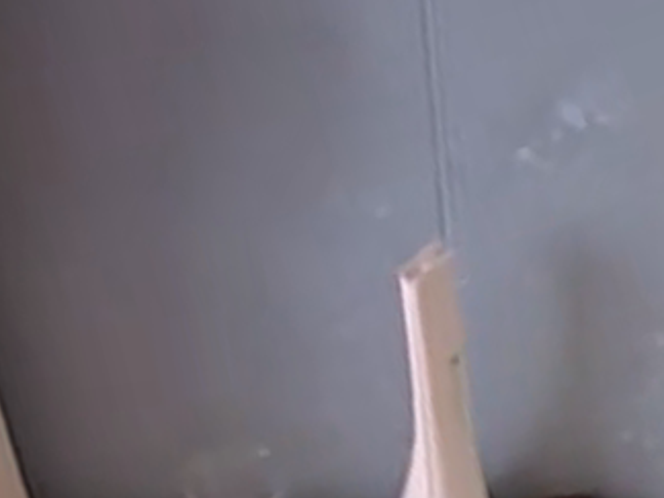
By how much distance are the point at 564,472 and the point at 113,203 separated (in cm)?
37.7

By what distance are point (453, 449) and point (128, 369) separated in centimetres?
23.9

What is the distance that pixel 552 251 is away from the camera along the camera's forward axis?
3.460 ft

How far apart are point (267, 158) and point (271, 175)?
0.01 m

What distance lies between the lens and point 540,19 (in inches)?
37.97

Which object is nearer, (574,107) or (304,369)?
(574,107)

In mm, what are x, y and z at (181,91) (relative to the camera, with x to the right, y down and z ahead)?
(-100, -105, 1087)

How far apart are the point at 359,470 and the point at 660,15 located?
402mm

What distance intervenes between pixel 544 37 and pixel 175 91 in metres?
0.26

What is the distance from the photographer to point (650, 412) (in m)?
1.13

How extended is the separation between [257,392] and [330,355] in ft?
0.20

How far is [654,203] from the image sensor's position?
102.6 cm

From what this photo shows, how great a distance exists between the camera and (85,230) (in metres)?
1.14

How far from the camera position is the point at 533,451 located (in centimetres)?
116.1

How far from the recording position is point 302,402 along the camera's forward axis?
1.12m

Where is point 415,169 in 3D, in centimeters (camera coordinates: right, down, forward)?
(5.3, -5.1, 103.0)

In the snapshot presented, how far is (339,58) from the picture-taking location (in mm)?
1028

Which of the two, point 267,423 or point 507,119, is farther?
point 267,423

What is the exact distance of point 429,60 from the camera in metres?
1.00

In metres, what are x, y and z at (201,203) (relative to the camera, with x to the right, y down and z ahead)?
(-0.088, -0.031, 1.104)
